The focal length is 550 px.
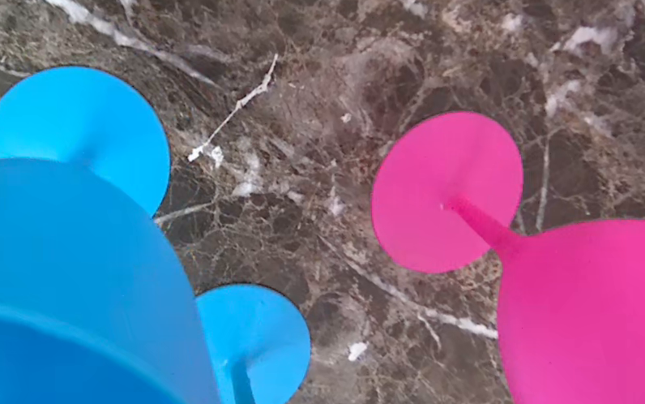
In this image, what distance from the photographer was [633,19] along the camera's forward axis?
26.6 cm

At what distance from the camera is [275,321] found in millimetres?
264

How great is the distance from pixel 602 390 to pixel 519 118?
0.495ft

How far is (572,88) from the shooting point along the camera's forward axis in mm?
270

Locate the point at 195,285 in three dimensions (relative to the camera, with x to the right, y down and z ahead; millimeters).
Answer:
(-60, 35, 246)

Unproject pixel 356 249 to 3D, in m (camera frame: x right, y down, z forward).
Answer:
(0.014, 0.020, 0.266)

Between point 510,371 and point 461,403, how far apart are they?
156mm

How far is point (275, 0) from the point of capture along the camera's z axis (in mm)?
212

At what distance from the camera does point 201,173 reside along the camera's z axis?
0.747 feet

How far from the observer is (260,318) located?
0.855 ft

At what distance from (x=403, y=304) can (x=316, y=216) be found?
0.220 ft

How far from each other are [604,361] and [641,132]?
7.31 inches

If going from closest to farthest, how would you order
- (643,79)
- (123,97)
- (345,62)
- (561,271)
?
(561,271), (123,97), (345,62), (643,79)

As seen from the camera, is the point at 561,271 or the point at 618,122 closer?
the point at 561,271

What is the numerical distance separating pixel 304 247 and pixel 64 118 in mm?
119

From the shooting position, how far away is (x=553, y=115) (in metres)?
0.27

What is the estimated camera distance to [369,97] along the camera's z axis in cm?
24.0

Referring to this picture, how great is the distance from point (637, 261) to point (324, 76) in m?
0.13

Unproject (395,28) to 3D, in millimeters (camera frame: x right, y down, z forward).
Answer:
(29, -69, 232)

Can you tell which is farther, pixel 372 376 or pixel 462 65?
pixel 372 376

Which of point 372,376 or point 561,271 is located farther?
point 372,376

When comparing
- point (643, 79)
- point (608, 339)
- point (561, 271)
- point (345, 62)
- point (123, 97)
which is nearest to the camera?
point (608, 339)

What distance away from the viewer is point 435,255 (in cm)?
27.8
